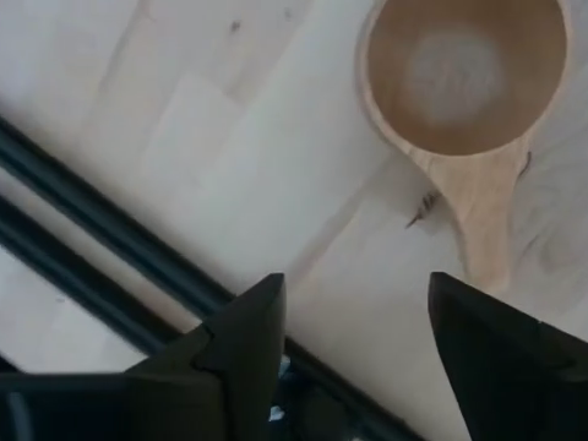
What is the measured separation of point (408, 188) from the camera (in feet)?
0.748

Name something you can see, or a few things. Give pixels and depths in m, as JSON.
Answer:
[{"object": "handled mug", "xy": [467, 76], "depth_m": 0.206}]

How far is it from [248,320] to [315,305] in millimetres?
188

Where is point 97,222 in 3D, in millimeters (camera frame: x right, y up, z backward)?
(-127, -1, -266)

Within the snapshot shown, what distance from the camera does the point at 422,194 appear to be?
0.227 metres

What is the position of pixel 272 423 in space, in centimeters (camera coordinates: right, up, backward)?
(-1.2, -11.5, -22.5)

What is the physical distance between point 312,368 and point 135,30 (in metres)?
0.238

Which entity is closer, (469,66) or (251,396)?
(251,396)

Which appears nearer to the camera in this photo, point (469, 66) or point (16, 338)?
point (469, 66)

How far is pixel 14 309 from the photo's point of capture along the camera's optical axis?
1.004 ft

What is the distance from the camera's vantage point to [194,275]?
0.265 m

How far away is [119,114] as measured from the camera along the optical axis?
260mm

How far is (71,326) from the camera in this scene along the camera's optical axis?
0.967 ft

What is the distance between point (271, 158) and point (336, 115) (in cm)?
4.7

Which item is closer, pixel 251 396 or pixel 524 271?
pixel 251 396

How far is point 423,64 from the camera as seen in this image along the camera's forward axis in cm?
21.0

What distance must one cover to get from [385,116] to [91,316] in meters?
0.243

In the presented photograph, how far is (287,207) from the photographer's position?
0.248 m
